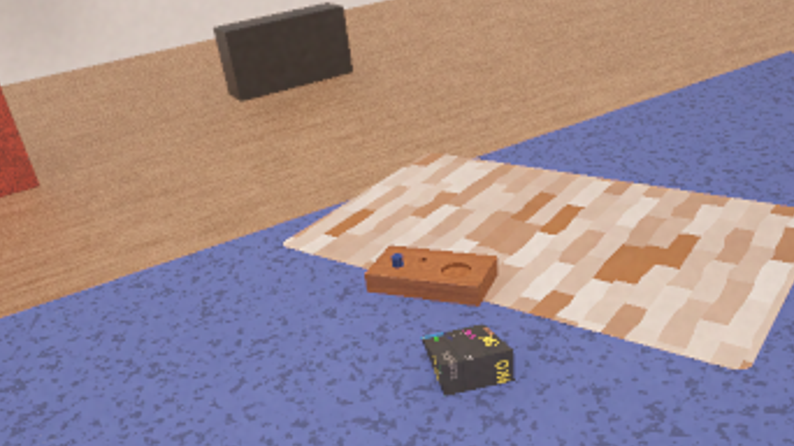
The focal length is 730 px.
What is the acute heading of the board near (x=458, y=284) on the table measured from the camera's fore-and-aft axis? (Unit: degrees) 63 degrees
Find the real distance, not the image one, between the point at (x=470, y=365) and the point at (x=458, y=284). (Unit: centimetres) 11 cm
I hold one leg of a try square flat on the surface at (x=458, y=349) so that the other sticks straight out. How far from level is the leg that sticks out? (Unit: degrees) 71 degrees
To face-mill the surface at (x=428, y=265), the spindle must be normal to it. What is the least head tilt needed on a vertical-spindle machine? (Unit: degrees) 0 degrees
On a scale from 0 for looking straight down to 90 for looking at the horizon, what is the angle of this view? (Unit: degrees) 64 degrees
